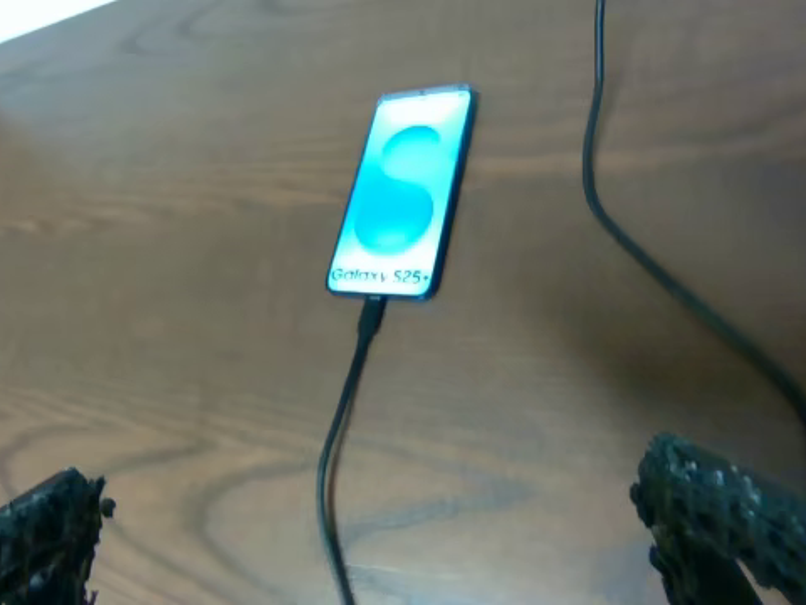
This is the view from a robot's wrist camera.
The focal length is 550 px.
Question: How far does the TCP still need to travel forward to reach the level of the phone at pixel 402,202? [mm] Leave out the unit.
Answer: 273

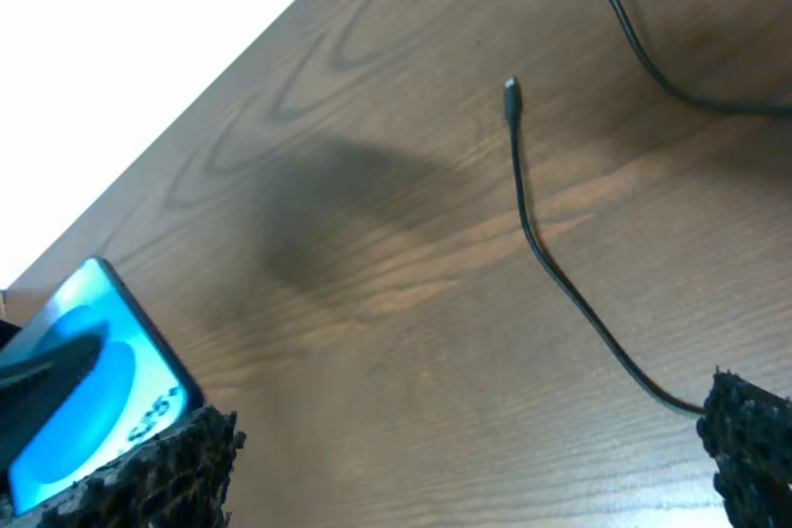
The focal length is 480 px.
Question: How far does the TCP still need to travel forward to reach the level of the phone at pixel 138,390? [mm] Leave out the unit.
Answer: 74

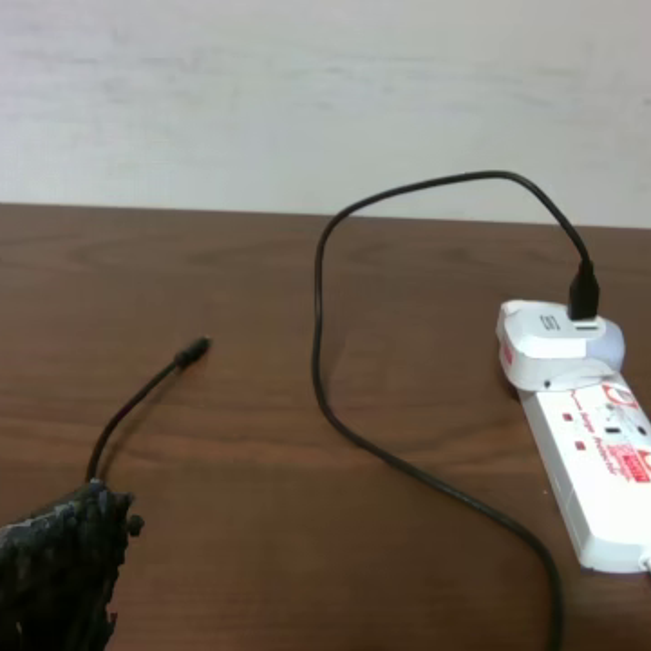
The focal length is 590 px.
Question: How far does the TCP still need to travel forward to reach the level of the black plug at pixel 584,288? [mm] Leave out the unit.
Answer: 246

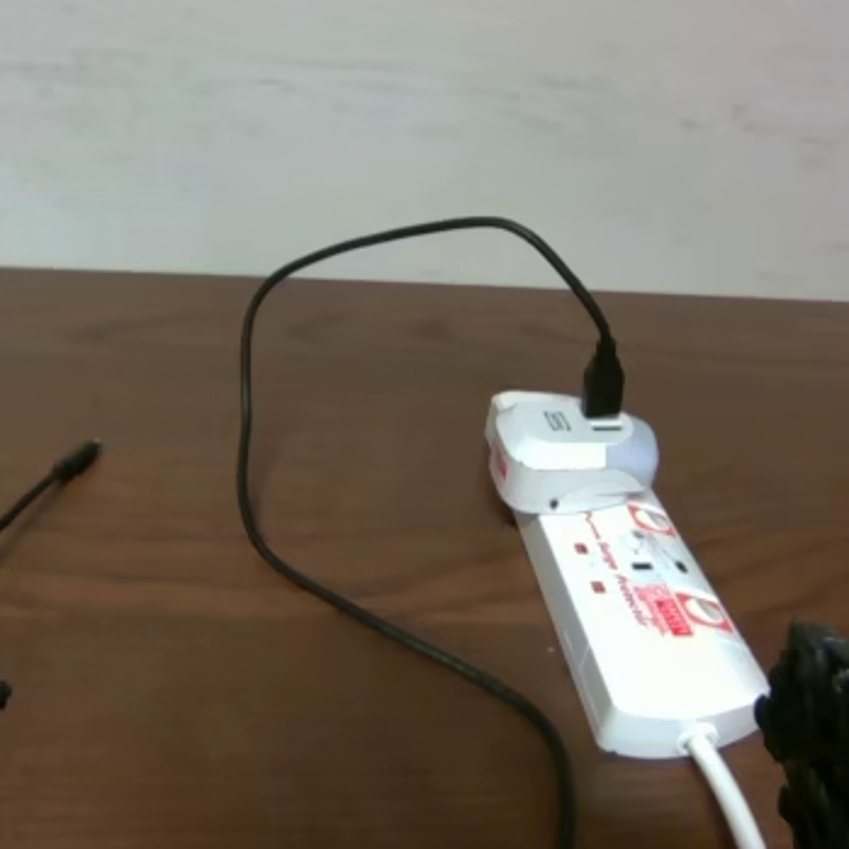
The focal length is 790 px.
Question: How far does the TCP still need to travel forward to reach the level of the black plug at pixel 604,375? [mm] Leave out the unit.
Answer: 247

